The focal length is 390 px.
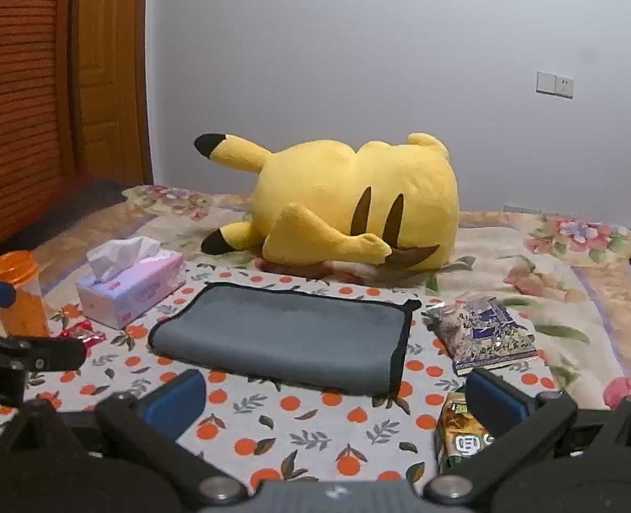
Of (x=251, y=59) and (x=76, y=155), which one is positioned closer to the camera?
(x=76, y=155)

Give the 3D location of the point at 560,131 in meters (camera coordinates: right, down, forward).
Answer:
(1.045, -0.559, 1.407)

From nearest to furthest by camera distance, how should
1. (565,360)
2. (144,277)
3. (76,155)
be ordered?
(565,360) < (144,277) < (76,155)

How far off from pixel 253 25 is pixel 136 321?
162.2cm

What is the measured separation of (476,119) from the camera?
151.8cm

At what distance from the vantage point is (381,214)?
0.66 meters

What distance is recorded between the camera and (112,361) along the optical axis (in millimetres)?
432

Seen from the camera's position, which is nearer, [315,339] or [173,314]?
[315,339]

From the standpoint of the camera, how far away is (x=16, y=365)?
0.14 metres

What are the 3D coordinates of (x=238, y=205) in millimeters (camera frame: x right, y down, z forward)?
(-212, -141, 1067)

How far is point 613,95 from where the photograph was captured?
125.0 centimetres

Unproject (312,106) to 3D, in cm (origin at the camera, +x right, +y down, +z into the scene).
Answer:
(-2.0, -68.4, 171.2)

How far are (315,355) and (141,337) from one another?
241 mm

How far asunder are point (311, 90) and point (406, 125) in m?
0.46

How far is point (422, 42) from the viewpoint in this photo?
1.46 meters

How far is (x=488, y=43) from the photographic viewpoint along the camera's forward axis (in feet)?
4.50

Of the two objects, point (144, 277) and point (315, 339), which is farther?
point (144, 277)

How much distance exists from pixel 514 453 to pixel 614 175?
190.1 centimetres

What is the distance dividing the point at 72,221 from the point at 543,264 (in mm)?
1091

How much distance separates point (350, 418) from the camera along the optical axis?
0.36m

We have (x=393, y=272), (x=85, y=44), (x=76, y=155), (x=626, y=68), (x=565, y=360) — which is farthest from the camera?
(x=85, y=44)

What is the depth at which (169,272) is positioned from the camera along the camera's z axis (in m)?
0.58

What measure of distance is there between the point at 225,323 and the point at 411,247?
0.34 meters
